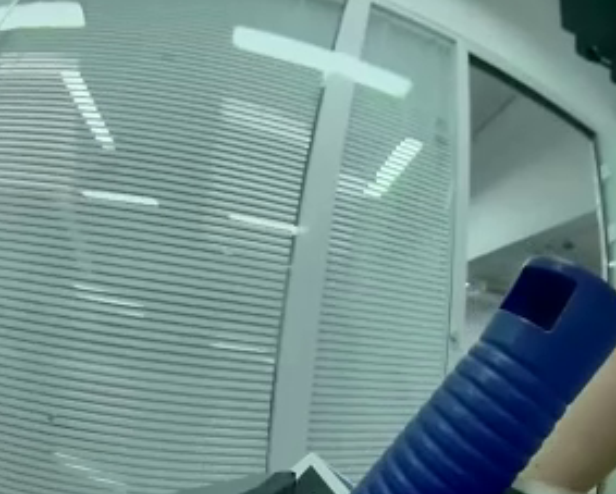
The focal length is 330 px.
Given pixel x=506, y=136 and pixel x=362, y=427, return the one closer to the camera. Pixel x=362, y=427.
How far apart, point to point, are pixel x=506, y=136 and pixel x=107, y=181? 135.3in.
Find the distance between pixel x=501, y=410 and the camera. 2.4in.
Is pixel x=107, y=181 located more distant from the camera compared to pixel x=451, y=92? Nope.
How far from the camera would you say pixel x=238, y=251 is? 33.7in.
Pixel x=305, y=277 is how far from the camera? 33.9in.
Distance, pixel x=238, y=251 to pixel x=501, y=410? 32.6in.
